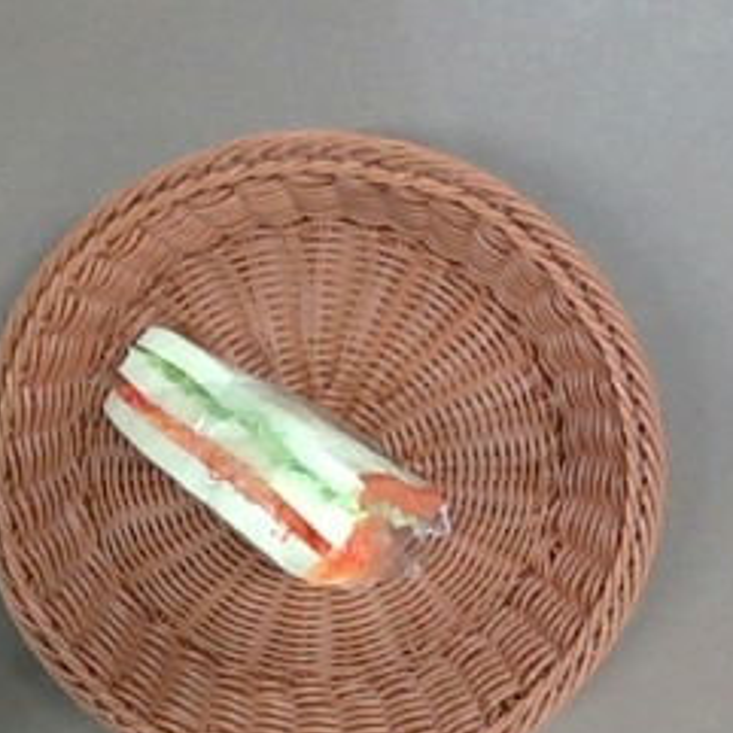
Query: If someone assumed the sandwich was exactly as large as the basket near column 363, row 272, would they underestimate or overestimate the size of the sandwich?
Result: Overestimate
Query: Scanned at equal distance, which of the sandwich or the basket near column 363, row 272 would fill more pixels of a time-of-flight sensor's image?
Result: The basket
